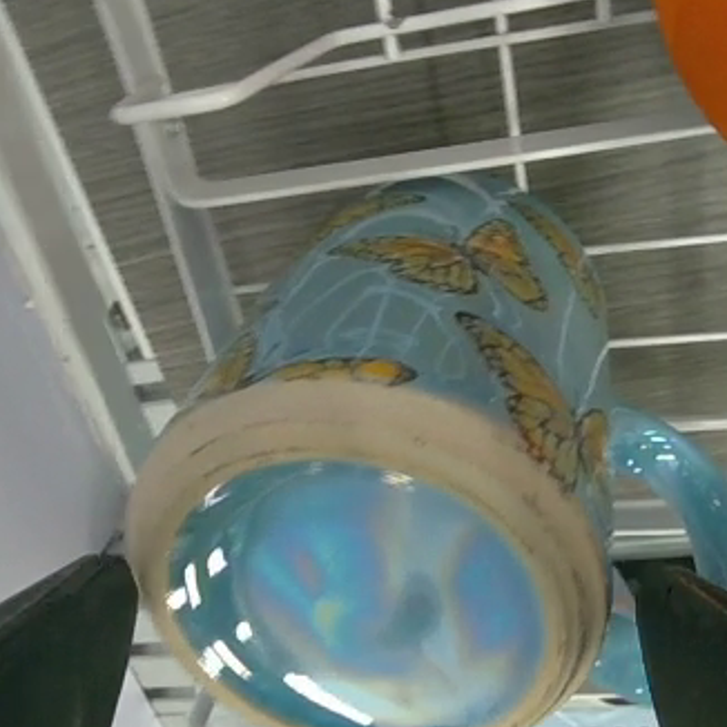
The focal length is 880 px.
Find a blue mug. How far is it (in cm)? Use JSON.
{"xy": [369, 522], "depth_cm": 13.4}
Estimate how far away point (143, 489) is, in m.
0.142
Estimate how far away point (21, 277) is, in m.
0.331
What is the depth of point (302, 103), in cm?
25.5
